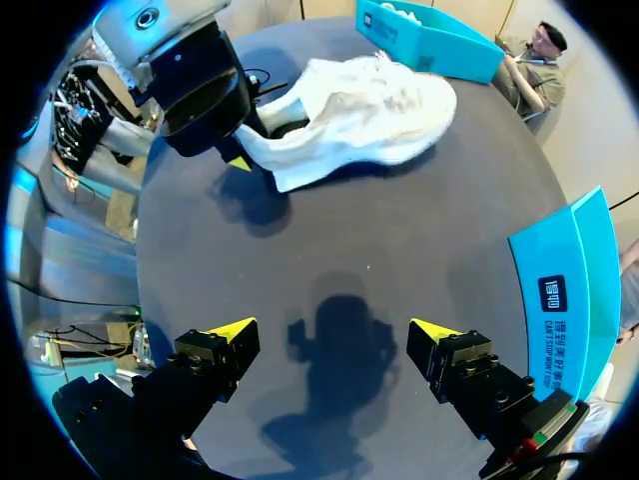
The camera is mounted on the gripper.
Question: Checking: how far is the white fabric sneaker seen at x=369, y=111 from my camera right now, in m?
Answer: Close to 0.208 metres.

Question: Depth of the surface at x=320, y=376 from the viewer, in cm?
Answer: 22.9 centimetres or so.

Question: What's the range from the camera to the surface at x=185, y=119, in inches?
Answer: I'd say 4.3 inches.

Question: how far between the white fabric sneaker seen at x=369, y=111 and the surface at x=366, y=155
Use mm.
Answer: About 57 millimetres apart.

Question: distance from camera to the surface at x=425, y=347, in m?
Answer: It's 0.092 metres away.

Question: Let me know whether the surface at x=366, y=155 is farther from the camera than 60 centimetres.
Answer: No.

